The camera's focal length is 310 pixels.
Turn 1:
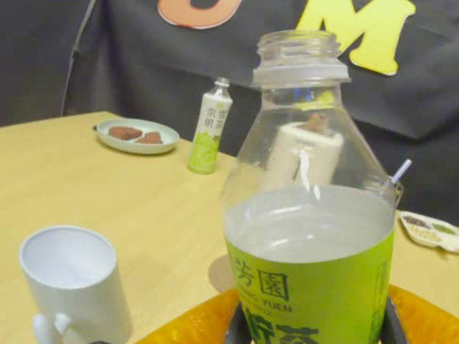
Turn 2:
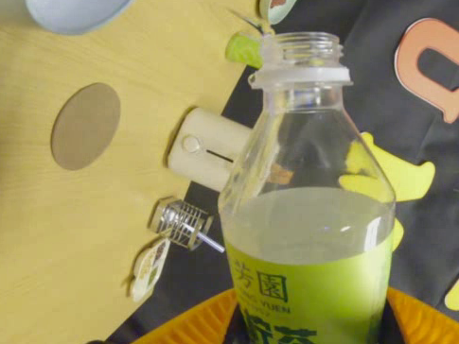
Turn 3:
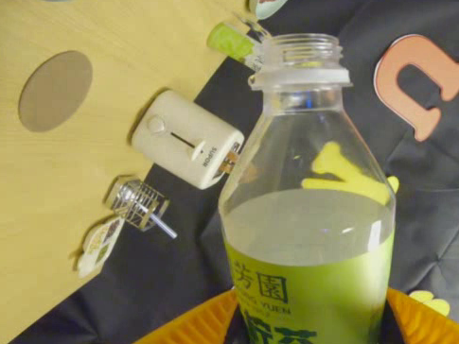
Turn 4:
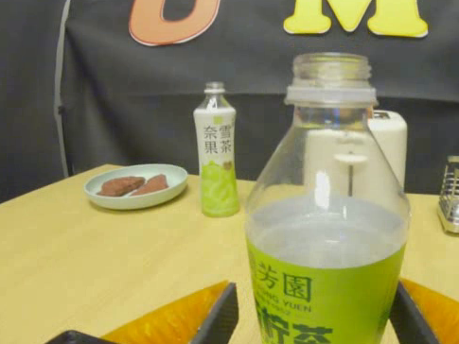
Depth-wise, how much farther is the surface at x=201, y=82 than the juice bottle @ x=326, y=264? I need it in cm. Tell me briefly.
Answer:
Estimated 61.7 cm.
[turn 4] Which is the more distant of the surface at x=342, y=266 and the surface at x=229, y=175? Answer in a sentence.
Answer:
It would be the surface at x=229, y=175.
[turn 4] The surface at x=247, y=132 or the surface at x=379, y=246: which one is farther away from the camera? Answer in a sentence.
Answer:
The surface at x=247, y=132 is deeper.
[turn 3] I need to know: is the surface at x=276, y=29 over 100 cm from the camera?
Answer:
nope
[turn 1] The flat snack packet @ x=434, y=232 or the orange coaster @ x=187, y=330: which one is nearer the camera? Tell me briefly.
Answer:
The orange coaster.
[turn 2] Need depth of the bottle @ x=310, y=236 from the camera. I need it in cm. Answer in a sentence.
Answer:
The depth is 8.9 cm.
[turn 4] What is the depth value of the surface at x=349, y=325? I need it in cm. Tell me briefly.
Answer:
Maybe 10.1 cm.
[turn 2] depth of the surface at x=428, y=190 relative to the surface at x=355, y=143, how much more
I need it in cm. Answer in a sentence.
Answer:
That's about 66.4 cm.
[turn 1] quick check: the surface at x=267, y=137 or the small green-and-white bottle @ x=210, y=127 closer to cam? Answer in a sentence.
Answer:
That would be the surface at x=267, y=137.
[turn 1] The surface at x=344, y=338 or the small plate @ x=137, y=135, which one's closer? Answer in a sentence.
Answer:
I'd say the surface at x=344, y=338.
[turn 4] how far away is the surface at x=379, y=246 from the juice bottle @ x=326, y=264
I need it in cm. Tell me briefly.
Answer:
Estimated: 2.1 cm.
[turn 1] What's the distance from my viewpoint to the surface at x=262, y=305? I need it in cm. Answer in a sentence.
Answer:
Its depth is about 10.0 cm.
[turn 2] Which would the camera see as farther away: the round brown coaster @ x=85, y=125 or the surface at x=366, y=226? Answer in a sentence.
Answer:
The round brown coaster @ x=85, y=125 is the farther one.
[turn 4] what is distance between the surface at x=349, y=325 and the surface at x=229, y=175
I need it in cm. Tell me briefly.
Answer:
About 37.7 cm, straight-line.
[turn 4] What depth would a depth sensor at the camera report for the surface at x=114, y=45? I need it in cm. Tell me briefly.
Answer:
78.3 cm or so.
